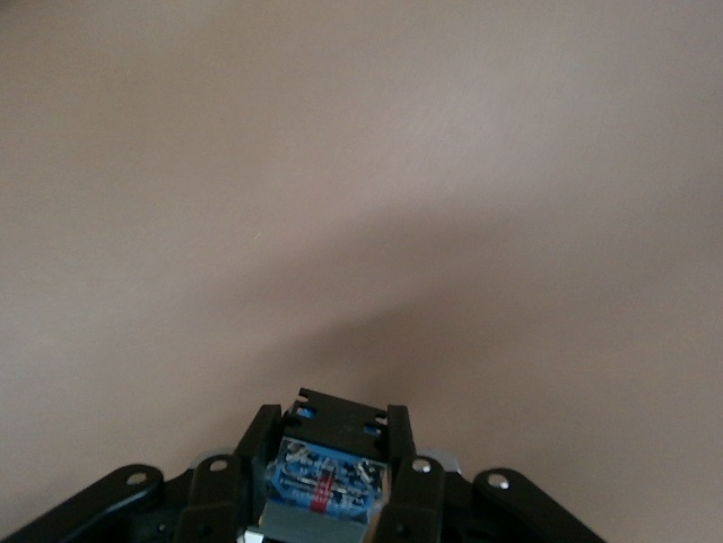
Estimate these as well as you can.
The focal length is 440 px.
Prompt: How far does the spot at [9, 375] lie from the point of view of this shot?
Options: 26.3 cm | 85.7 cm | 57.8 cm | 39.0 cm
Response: 39.0 cm

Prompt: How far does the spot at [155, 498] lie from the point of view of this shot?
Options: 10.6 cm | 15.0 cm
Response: 10.6 cm

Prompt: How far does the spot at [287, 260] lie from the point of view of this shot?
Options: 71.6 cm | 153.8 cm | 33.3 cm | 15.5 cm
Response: 33.3 cm

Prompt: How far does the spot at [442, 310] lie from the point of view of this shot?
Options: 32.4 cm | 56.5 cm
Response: 32.4 cm

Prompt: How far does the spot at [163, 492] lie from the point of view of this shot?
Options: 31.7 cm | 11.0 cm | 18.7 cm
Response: 11.0 cm

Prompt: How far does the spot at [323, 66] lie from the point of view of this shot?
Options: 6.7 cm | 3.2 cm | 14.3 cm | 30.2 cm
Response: 30.2 cm

